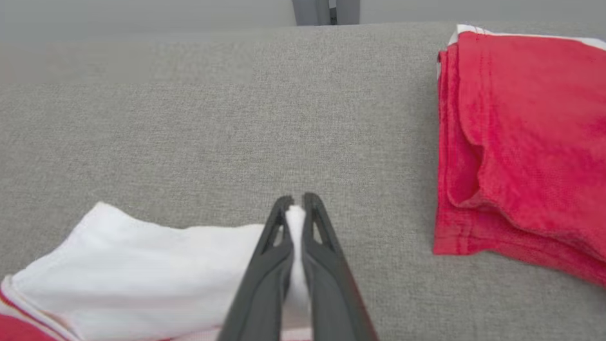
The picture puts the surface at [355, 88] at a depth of 23.5 cm.
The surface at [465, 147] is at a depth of 15.6 cm.
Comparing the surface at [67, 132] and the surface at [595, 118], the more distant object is the surface at [67, 132].
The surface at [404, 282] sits 16.4 cm from the camera.
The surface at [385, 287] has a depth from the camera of 16.4 cm.
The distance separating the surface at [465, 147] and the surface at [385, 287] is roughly 8.0 cm.
